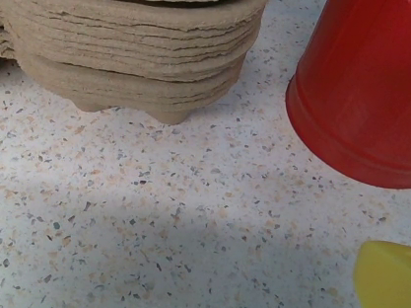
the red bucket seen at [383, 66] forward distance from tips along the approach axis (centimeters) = 7.0
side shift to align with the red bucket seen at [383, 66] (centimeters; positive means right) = 8.3
